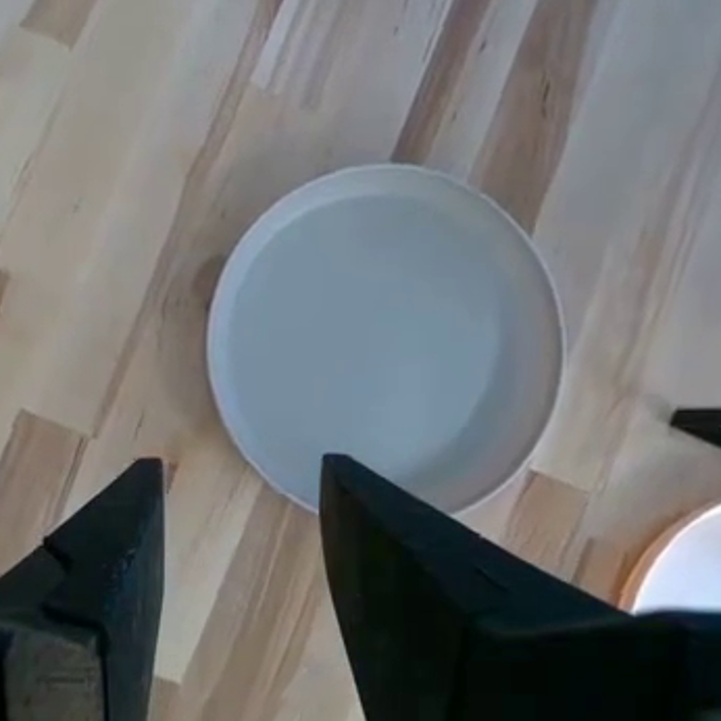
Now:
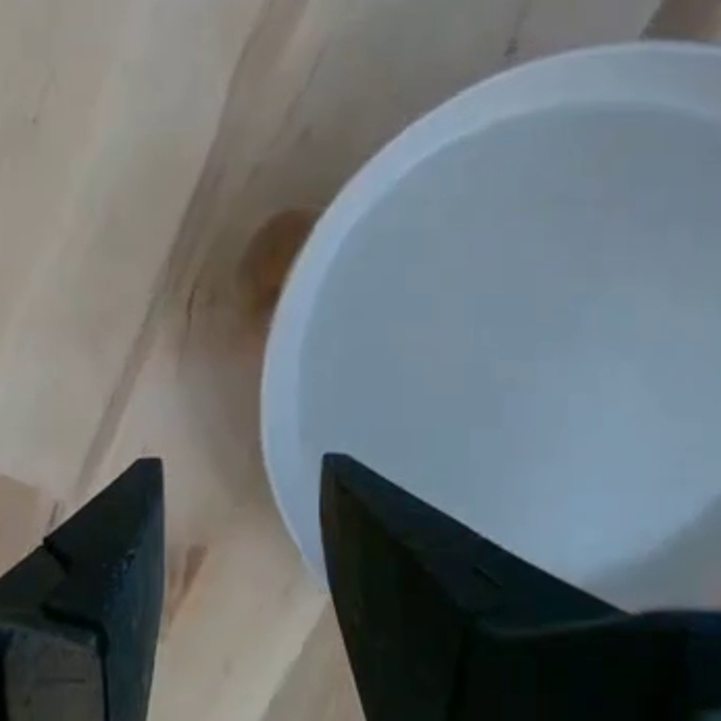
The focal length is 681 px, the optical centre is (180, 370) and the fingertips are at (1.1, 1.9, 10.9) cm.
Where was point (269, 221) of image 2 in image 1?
[206, 261]
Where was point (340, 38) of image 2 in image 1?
[239, 164]
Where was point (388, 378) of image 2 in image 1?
[282, 351]
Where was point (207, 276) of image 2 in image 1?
[173, 290]
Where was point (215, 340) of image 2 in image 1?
[179, 327]
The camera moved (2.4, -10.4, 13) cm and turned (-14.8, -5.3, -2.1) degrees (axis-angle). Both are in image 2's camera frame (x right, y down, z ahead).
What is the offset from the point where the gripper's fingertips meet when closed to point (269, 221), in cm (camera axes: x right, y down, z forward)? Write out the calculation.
In image 1: (206, 261)
Lens distortion: small
With the camera's turn undone = (206, 261) rotated by (14.8, 5.3, 2.1) degrees = (282, 69)
Shift in y = 69 − 221 = -152 px
Pixels from centre = 69 − 370 = -301 px
Depth = (focal length × move down − pixels from centre × move ahead) ÷ shift = (681 × (-10.4) − (-301) × 13) ÷ (-152) = (-7082.4 − (-3913)) ÷ (-152) = -3169.4 ÷ (-152) = 20.9 cm
Right of the camera = (x − centre x) × depth ÷ focal length = (269 − 180) × 20.9 ÷ 681 = 2.7 cm
Down from the camera = (y − centre y) × depth ÷ focal length = (221 − 370) × 20.9 ÷ 681 = -4.6 cm
Offset = (right, down, depth) − fingertips = (2.7, -4.6, 20.9) − (1.1, 1.9, 10.9) = (1.6, -6.5, 10.0) cm
Between the fingers? no
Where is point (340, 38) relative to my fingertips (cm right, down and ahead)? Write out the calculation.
In image 1: (239, 164)
Lens distortion: small
With the camera's turn undone = (239, 164) rotated by (14.8, 5.3, 2.1) degrees = (327, -50)
Shift in y = -50 − 38 = -88 px
Pixels from centre = -50 − 370 = -420 px
Depth = (focal length × move down − pixels from centre × move ahead) ÷ shift = (681 × (-10.4) − (-420) × 13) ÷ (-88) = (-7082.4 − (-5460)) ÷ (-88) = -1622.4 ÷ (-88) = 18.4 cm
Right of the camera = (x − centre x) × depth ÷ focal length = (340 − 180) × 18.4 ÷ 681 = 4.3 cm
Down from the camera = (y − centre y) × depth ÷ focal length = (38 − 370) × 18.4 ÷ 681 = -9.0 cm
Offset = (right, down, depth) − fingertips = (4.3, -9.0, 18.4) − (1.1, 1.9, 10.9) = (3.2, -10.9, 7.5) cm
Between the fingers? no
